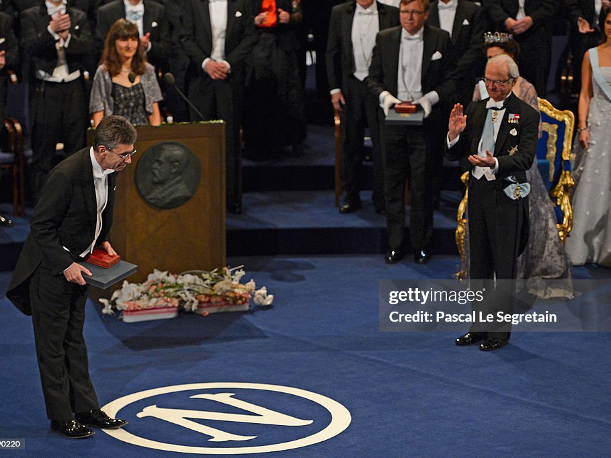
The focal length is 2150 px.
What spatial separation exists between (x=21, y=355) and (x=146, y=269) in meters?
1.87

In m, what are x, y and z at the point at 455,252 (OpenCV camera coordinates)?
(1.18, 0.18, 16.92)

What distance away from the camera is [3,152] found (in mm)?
17492

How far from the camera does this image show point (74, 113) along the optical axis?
16990mm

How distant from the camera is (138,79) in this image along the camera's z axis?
15.5 meters

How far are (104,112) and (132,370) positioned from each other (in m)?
3.67

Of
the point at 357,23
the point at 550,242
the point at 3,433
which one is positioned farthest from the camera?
the point at 357,23

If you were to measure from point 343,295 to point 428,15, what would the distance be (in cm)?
307

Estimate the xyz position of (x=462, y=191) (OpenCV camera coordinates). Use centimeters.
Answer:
(131, -32, 1787)

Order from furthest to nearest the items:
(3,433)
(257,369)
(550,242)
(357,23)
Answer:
(357,23) → (550,242) → (257,369) → (3,433)

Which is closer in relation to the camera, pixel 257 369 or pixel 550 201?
pixel 257 369

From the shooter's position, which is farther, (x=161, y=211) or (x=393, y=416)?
(x=161, y=211)

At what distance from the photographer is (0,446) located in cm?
983

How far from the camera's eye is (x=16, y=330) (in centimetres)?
1356

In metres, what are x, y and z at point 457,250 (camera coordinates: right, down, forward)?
(1.20, 0.17, 16.92)

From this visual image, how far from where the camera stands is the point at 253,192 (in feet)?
63.3

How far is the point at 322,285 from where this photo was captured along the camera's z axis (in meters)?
15.5

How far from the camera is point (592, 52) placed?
51.7 feet

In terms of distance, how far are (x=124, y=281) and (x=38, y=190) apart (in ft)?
9.82

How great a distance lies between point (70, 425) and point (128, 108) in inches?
222

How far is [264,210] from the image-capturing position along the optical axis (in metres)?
18.1

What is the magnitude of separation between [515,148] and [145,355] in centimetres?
248
